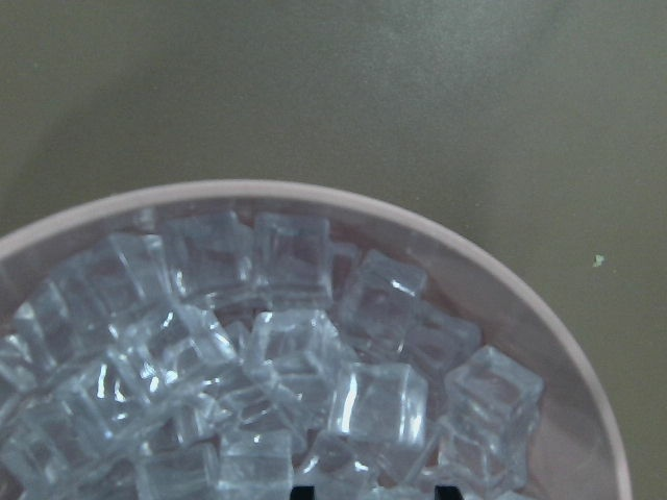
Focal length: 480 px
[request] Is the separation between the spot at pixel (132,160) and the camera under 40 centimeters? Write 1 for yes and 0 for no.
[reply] 1
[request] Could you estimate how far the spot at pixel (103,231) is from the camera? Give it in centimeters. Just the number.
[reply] 16.0
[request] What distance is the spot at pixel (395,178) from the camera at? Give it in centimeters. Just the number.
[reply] 20.6
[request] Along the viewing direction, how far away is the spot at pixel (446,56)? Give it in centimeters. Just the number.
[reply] 20.3
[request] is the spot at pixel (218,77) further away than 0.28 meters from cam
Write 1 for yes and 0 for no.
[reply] 0
